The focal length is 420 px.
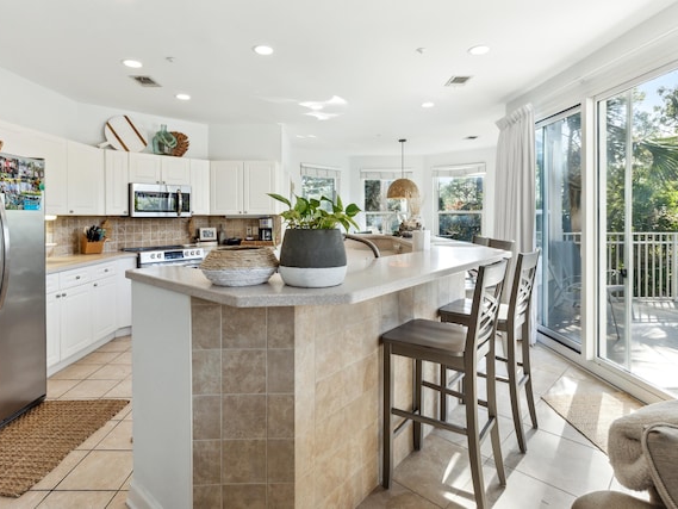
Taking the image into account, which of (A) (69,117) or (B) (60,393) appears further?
(A) (69,117)

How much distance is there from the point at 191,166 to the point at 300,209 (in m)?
4.31

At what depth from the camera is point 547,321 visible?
4532 millimetres

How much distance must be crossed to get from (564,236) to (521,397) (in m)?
1.79

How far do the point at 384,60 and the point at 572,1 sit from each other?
1.41 metres

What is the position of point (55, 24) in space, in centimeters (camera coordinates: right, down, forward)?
(-194, -157, 283)

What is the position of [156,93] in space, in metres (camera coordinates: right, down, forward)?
(-1.90, -1.68, 4.35)

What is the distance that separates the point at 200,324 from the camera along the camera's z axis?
151 centimetres

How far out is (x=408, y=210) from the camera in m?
8.35

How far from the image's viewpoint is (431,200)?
881 centimetres

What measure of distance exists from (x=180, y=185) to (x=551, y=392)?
450cm

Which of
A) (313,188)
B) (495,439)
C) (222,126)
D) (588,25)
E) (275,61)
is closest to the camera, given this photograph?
(495,439)

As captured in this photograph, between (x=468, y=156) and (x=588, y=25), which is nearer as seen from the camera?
(x=588, y=25)

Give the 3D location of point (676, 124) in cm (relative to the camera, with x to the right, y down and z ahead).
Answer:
(222, -86, 287)

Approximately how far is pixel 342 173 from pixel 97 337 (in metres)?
5.74

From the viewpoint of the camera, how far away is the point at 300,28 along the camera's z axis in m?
2.95

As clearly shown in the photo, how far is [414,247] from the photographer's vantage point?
2.94 metres

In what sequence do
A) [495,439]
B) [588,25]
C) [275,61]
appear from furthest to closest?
1. [275,61]
2. [588,25]
3. [495,439]

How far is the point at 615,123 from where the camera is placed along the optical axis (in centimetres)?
343

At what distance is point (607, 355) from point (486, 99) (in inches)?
115

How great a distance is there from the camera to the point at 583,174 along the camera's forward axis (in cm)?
366

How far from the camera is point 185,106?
190 inches

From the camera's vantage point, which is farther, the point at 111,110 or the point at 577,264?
the point at 111,110
